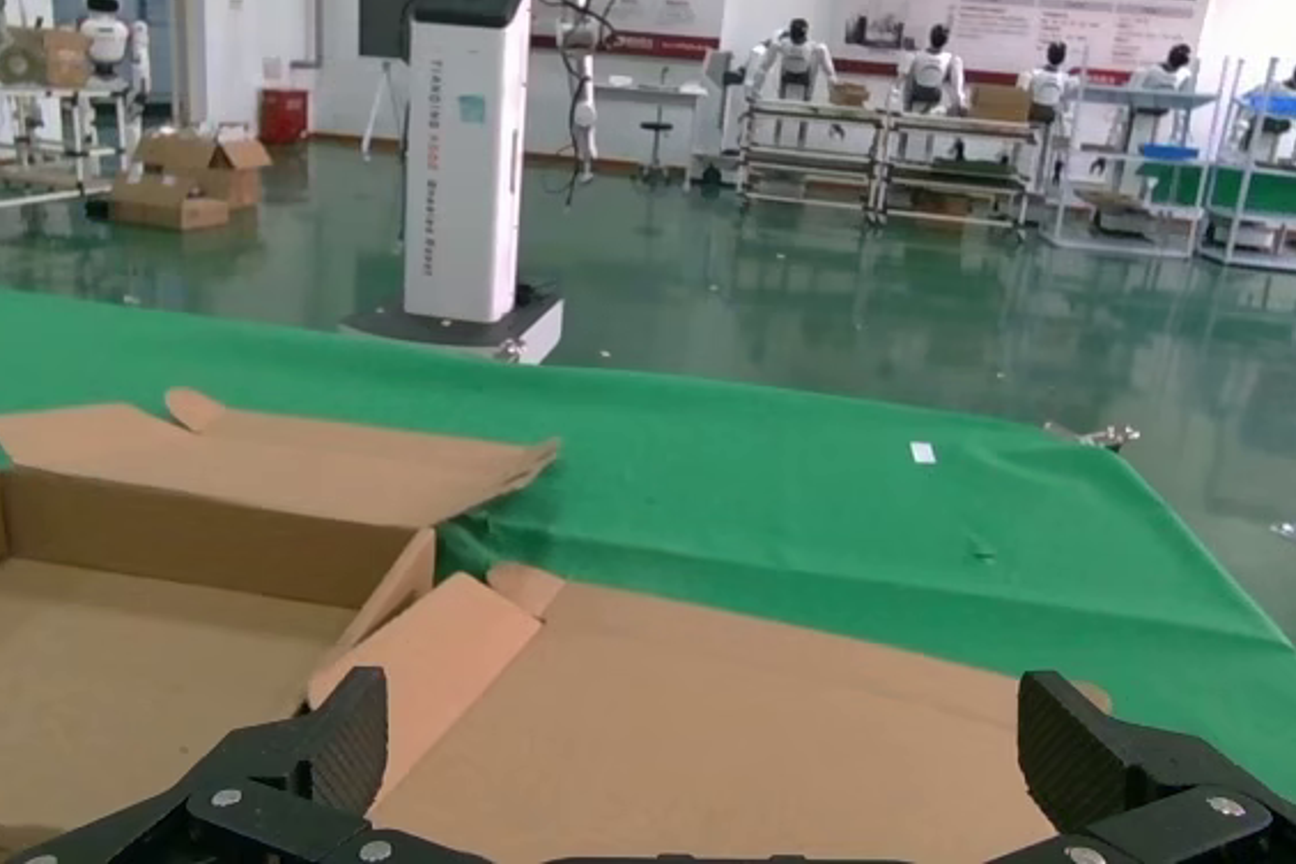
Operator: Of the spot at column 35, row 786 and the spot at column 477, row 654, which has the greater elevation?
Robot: The spot at column 477, row 654.
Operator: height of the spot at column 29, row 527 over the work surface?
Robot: 0.8 inches.
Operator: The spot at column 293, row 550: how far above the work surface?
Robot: 1.1 inches.
